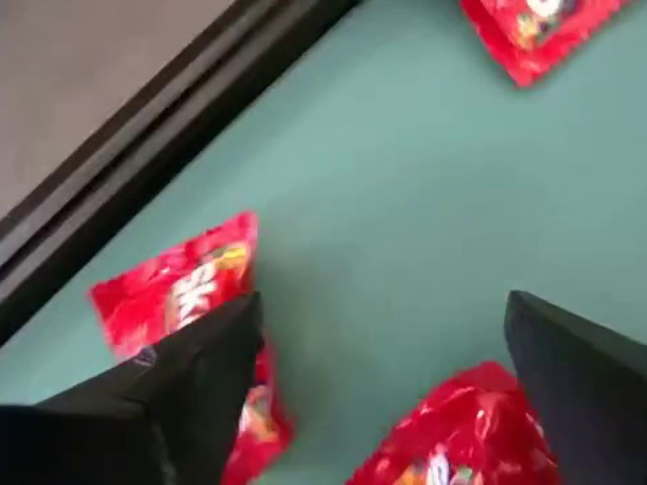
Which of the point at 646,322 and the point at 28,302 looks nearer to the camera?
the point at 646,322

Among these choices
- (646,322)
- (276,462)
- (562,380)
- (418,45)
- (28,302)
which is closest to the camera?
(562,380)

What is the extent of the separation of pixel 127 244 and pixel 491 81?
0.150 m

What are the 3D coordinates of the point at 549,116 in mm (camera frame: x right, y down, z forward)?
(73, -41, 138)

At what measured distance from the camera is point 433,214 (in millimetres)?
143

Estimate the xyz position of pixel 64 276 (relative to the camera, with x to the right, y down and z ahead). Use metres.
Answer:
(-0.105, 0.014, 0.185)

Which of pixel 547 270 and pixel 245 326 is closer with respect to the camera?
pixel 245 326

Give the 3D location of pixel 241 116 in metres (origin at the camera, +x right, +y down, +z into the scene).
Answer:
(-0.032, -0.050, 0.178)

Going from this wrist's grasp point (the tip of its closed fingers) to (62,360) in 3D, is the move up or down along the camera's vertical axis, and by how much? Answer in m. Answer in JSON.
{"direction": "down", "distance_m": 0.027}

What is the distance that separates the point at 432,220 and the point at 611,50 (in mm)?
80

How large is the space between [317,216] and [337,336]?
4.3cm

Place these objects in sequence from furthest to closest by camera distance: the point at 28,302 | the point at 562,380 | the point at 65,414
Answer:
1. the point at 28,302
2. the point at 562,380
3. the point at 65,414

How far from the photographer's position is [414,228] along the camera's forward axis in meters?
0.144

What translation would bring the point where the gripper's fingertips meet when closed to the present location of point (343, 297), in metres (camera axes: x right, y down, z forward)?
(-0.011, 0.000, 0.038)

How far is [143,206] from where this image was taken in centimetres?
18.3

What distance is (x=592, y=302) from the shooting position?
4.76 inches

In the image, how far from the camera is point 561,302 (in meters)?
0.124

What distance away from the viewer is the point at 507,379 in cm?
11.8

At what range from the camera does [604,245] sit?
12.3 cm

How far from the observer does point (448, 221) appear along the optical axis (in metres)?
0.141

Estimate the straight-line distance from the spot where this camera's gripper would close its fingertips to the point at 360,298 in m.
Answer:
0.036

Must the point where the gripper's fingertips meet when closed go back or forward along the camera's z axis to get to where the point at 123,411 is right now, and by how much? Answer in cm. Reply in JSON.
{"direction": "back", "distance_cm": 5.3}

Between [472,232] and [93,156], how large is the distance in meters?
0.152

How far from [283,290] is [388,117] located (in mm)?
72

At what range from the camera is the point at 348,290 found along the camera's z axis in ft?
0.480

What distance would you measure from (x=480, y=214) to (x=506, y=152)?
2.2 cm

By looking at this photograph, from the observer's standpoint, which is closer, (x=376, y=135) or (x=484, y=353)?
(x=484, y=353)
